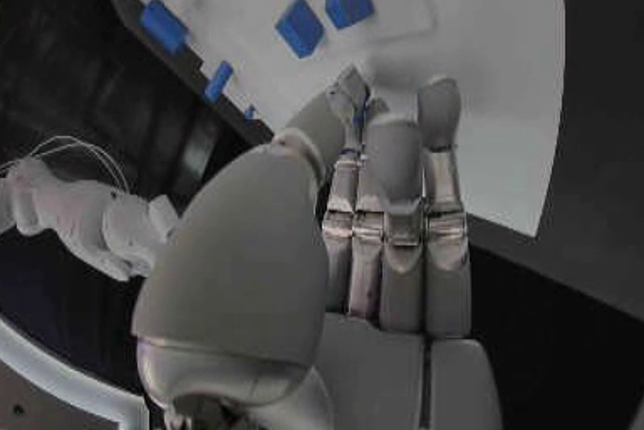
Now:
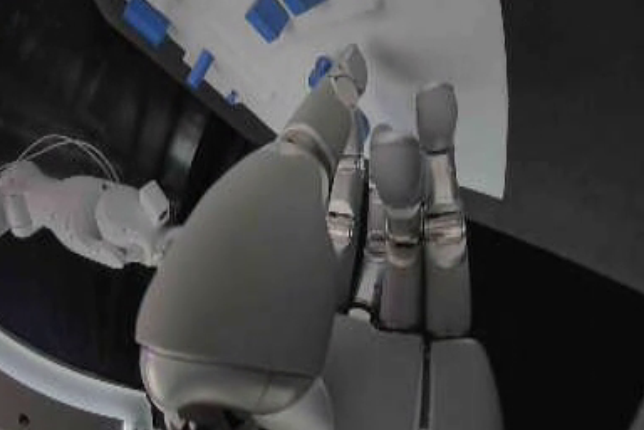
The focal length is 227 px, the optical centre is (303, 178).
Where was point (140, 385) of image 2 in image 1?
[138, 386]
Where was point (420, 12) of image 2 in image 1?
[476, 37]
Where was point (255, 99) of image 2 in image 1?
[277, 117]
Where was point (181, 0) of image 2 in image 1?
[202, 7]
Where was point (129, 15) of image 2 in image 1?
[147, 20]
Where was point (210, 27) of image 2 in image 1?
[232, 38]
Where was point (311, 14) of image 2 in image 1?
[353, 29]
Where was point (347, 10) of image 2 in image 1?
[395, 29]
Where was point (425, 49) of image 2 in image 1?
[475, 78]
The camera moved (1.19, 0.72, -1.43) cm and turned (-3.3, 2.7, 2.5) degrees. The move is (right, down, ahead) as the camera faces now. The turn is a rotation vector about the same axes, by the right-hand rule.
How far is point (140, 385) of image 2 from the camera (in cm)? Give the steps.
Match in image 1: (138, 386)
Lens distortion: too large to triangulate
Depth by eye ~ 116.1 cm
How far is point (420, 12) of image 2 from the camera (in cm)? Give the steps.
Match in image 1: (476, 37)
Lens distortion: too large to triangulate
Depth by eye ~ 8.4 cm
